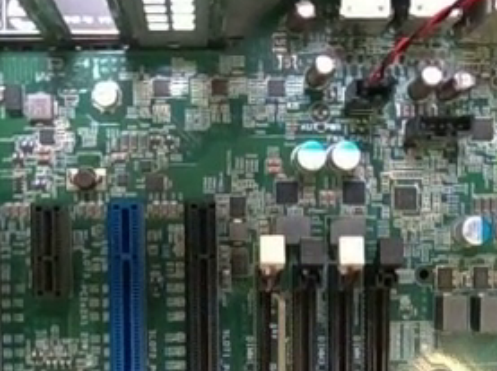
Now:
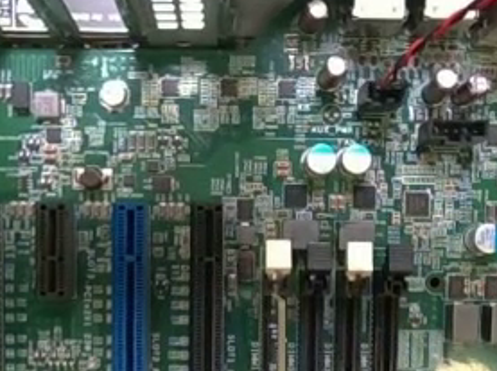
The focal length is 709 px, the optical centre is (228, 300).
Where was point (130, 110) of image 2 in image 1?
[122, 110]
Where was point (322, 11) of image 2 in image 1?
[309, 11]
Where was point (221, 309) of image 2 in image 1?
[216, 305]
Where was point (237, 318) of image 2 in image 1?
[232, 313]
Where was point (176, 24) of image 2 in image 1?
[167, 25]
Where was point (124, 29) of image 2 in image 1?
[115, 31]
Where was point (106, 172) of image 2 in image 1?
[100, 173]
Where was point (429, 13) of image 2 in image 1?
[414, 12]
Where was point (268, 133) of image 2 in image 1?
[258, 131]
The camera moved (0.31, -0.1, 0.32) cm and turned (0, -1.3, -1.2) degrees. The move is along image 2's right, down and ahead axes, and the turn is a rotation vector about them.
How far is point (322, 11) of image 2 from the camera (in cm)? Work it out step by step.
Same point in image 1: (309, 11)
Lens distortion: small
Without the rotation = (309, 11) rotated by (0, 1.3, 1.2) degrees = (331, 12)
Parallax in x = 331 - 322 = 9 px, too small to triangulate
Depth by eye ≈ 18.1 cm
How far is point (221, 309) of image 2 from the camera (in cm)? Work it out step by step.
Same point in image 1: (216, 305)
Lens distortion: small
Without the rotation = (216, 305) rotated by (0, 1.3, 1.2) degrees = (232, 305)
Parallax in x = 232 - 221 = 11 px
Pixels from centre = 232 - 228 = 4 px
Depth = (focal length * move right - pixels from centre * move ahead) / parallax = (709 * 0.31 - 4 * 0.32) / 11 = (219.79 - 1.28) / 11 = 218.51 / 11 = 19.9 cm
